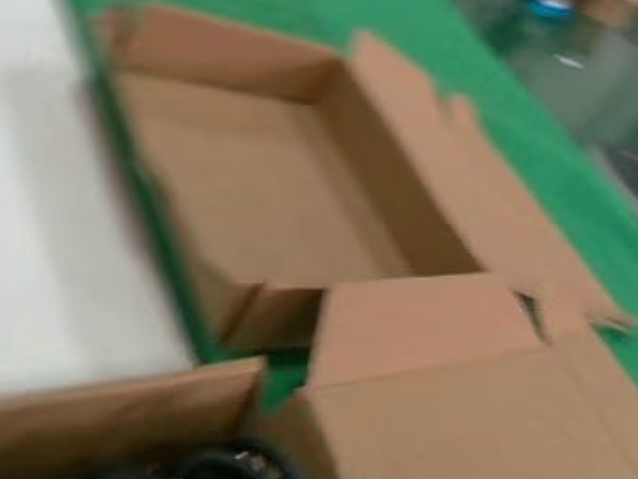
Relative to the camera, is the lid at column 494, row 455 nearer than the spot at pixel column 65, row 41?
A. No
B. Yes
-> B. Yes
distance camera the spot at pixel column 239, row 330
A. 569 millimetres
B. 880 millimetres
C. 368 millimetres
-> C. 368 millimetres
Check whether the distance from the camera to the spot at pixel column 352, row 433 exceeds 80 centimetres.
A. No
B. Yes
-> A. No
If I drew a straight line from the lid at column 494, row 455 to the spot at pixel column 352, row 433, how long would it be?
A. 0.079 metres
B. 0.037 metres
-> A. 0.079 metres
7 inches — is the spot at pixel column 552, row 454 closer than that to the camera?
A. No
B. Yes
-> A. No
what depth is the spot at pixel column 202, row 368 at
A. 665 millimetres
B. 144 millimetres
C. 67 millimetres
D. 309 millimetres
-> D. 309 millimetres
